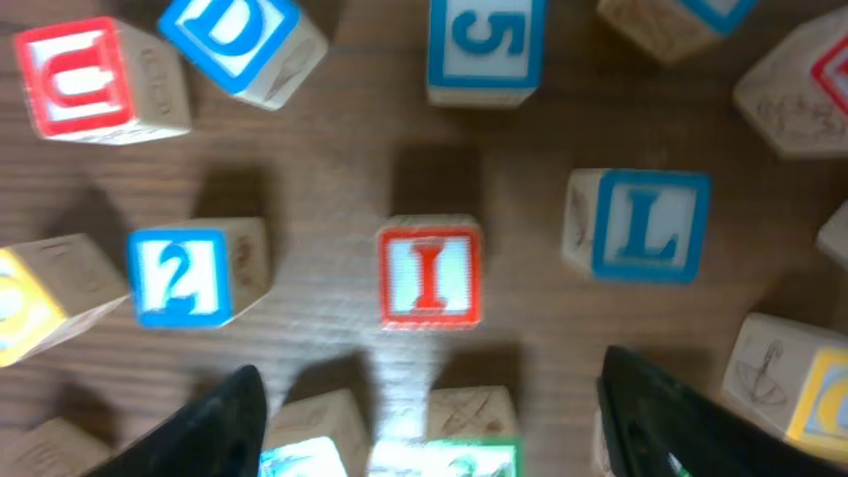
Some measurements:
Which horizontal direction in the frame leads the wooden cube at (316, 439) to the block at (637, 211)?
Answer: right
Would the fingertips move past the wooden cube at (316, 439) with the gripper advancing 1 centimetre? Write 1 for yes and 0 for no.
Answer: 0
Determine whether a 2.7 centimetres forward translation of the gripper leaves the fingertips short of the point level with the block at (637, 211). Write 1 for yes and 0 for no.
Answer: 1
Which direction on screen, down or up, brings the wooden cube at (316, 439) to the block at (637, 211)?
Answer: up
